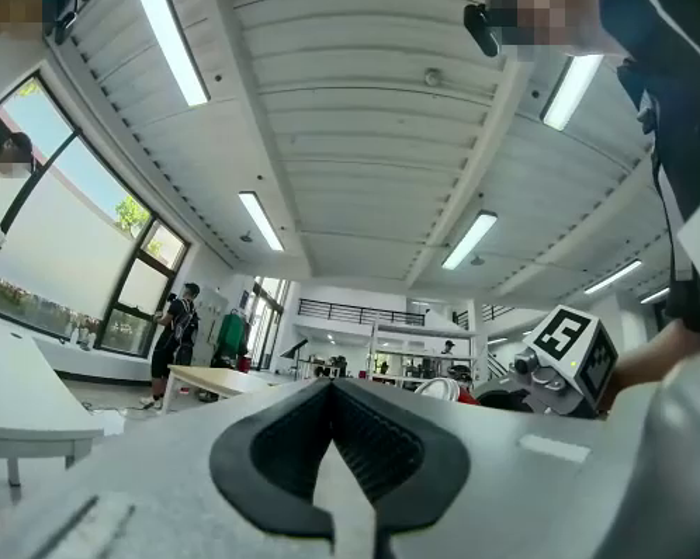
Query: From where this photo was taken, how far away is point (203, 224)? Round it. Reply in plain English.
Result: From the look of it, point (203, 224) is 3.1 m from the camera.
Query: Does point (243, 295) appear closer to the camera than point (308, 122) in this picture? Yes or no?
Result: No
Query: Which of these two is further from the camera: point (249, 239), point (474, 128)? Reply in plain English.
Result: Comparing point (249, 239) with point (474, 128), the object at greater depth is point (249, 239).
